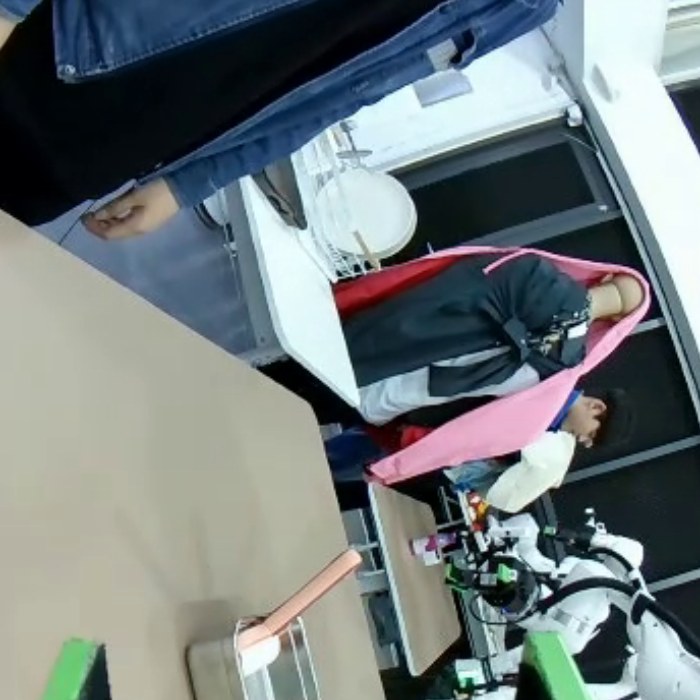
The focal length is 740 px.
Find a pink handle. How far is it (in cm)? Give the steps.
Position in the image: (351, 558)
Edge pixels: (239, 648), (359, 554)
Span in the image = √((359 − 239)² + (648 − 554)²) = 152 px
True span ≈ 13.6 cm
Depth = focal length × true span ÷ span in the image = 740 × 13.6 ÷ 152 = 66.2 cm
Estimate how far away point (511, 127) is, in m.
4.691
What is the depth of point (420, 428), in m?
2.254
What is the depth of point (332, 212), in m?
1.909
